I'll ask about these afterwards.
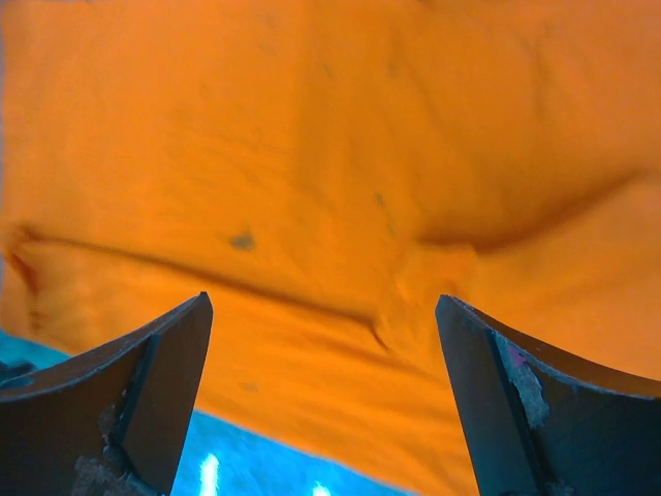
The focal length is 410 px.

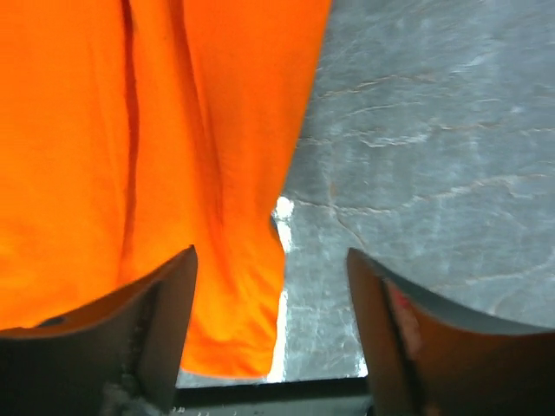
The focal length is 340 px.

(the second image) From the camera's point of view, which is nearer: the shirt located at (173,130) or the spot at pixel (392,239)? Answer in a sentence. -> The shirt located at (173,130) is in front.
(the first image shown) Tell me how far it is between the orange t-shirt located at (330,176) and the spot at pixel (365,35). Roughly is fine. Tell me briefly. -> Around 9 centimeters.
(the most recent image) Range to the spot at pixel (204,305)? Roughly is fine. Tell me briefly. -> Around 20 centimeters.
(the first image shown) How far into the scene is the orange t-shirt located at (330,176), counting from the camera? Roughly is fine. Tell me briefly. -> Somewhere near 27 centimeters.
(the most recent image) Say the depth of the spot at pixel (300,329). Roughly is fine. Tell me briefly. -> Somewhere near 23 centimeters.
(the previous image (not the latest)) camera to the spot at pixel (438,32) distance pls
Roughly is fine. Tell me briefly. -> 23 centimeters.
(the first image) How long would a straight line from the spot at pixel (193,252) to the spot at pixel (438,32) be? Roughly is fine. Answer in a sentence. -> I get 23 centimeters.
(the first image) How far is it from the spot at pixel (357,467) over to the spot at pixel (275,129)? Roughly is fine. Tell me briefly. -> Straight line: 24 centimeters.
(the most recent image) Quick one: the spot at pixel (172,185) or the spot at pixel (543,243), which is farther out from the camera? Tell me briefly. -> Probably the spot at pixel (543,243).
